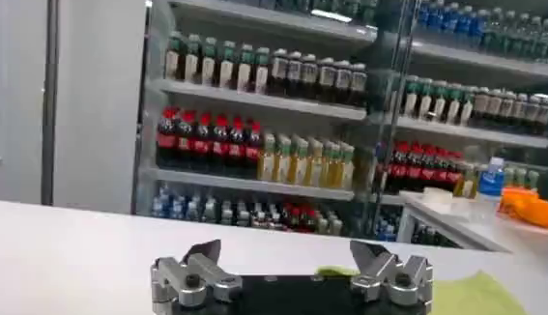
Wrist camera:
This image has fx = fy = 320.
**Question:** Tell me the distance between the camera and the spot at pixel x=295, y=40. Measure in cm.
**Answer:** 157 centimetres

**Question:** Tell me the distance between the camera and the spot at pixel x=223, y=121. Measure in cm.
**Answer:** 137 centimetres

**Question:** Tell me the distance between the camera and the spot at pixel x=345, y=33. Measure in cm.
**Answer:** 140 centimetres

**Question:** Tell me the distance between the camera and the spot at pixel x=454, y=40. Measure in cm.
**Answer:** 151 centimetres

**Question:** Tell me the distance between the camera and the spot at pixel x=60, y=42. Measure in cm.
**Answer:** 172 centimetres

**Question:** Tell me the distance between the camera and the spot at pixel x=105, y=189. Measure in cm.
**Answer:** 184 centimetres

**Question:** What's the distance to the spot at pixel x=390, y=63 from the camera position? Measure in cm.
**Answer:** 128 centimetres

